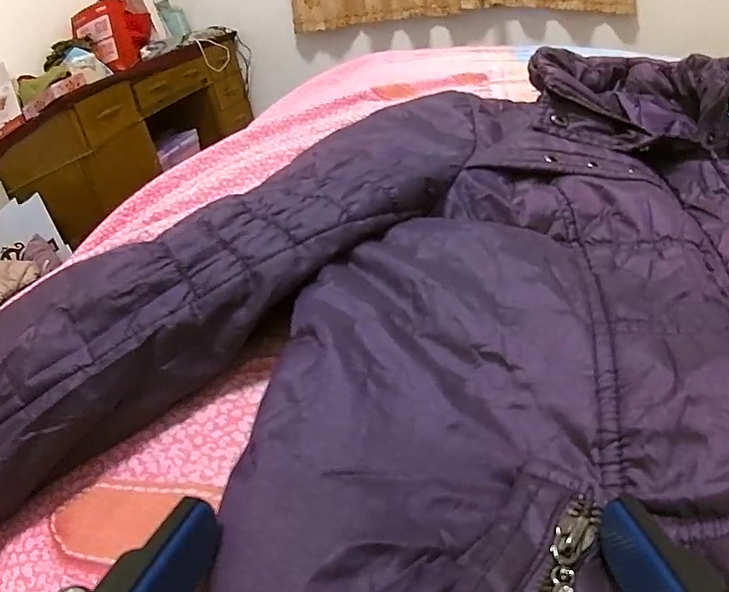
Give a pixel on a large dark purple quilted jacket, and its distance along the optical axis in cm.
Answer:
(570, 339), 13.7 cm

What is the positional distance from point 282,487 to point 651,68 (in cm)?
51.4

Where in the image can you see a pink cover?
(134, 535)

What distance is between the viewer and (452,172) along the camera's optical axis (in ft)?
0.821

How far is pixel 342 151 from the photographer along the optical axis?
0.268 meters

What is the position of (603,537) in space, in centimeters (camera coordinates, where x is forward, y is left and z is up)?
(8.2, -5.3, -5.2)

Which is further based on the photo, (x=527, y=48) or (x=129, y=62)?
(x=129, y=62)

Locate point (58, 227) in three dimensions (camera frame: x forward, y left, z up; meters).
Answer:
(1.391, 1.097, 0.292)

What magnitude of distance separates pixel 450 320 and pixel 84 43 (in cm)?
213.2

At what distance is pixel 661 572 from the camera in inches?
2.37

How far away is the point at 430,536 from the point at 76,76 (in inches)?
64.66

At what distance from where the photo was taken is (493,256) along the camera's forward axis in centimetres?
17.9

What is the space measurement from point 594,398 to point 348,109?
45.4 cm

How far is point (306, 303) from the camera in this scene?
0.593ft

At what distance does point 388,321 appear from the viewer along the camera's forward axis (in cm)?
15.7

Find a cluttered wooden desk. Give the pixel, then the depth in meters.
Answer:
[111,137], 1.298 meters

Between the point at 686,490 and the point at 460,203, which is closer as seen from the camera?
the point at 686,490

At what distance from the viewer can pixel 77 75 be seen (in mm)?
1163

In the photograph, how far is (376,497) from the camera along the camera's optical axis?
9.9cm

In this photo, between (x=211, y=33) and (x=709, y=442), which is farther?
(x=211, y=33)
